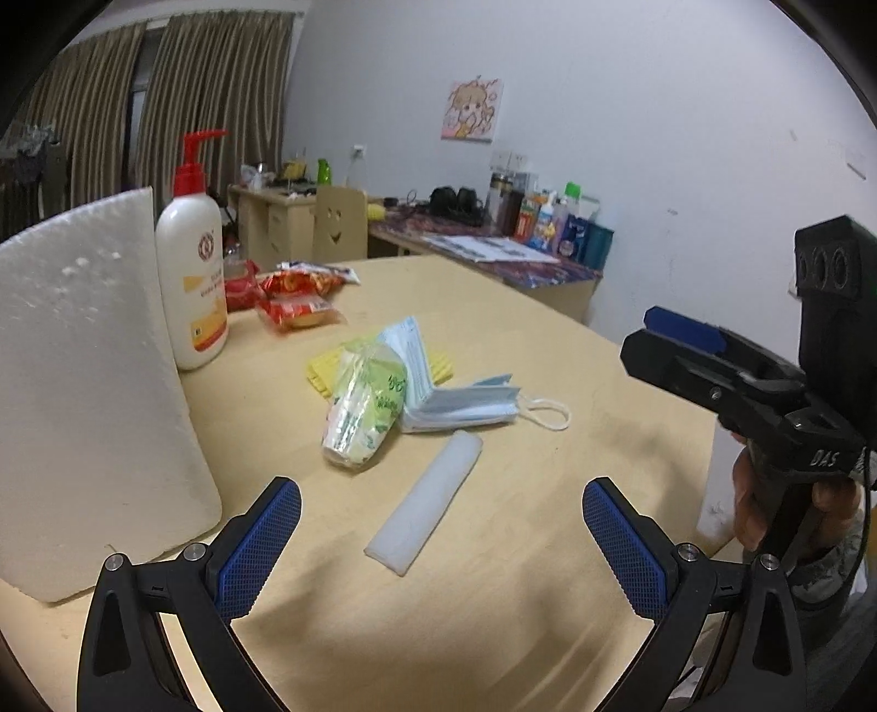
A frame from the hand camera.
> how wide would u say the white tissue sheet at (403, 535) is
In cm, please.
2 cm
